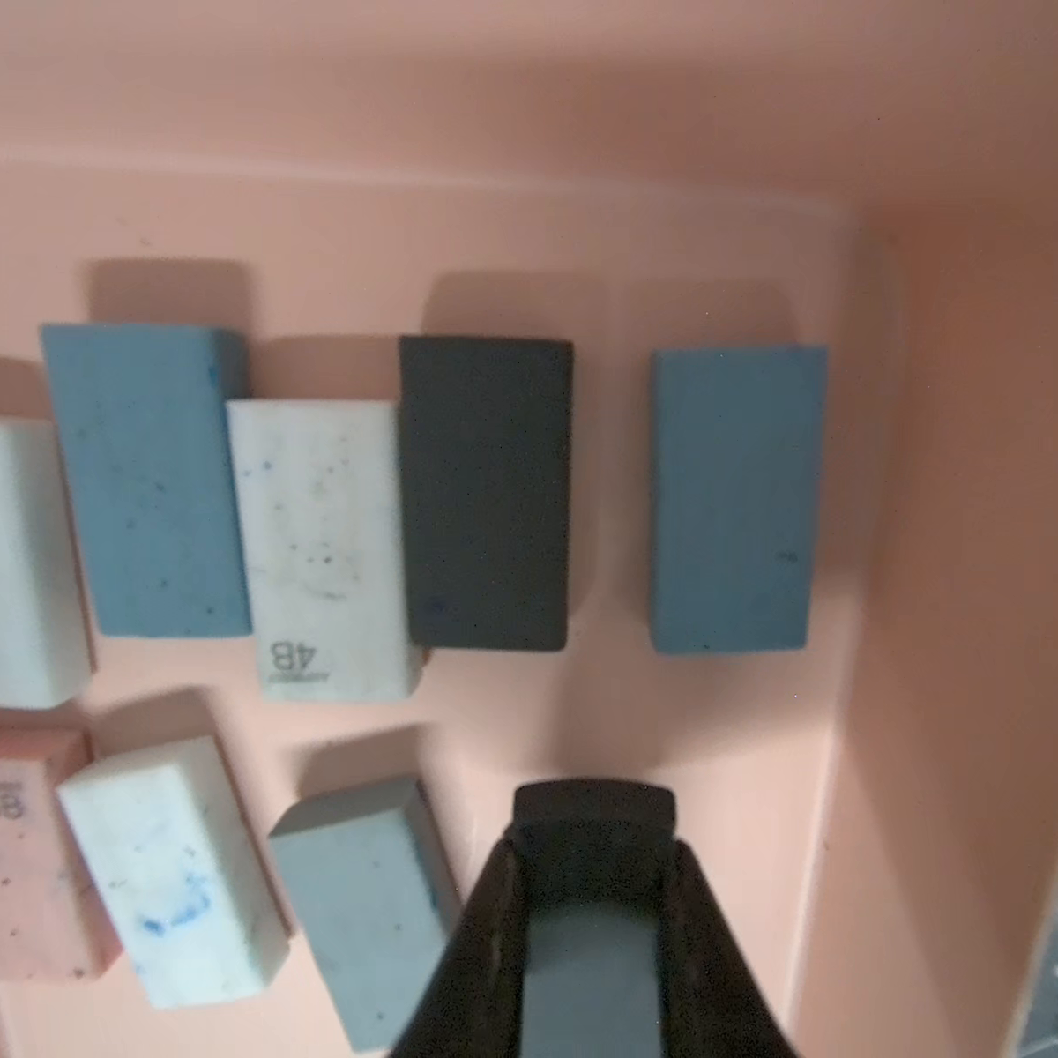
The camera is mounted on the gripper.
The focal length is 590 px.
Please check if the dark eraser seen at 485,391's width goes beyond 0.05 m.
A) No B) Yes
A)
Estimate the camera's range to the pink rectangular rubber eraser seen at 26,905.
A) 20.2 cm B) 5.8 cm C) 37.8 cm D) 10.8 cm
D)
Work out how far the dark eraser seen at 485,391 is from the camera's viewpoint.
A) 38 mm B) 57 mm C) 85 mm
C)
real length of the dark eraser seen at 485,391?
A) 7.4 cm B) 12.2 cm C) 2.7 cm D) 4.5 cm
D)
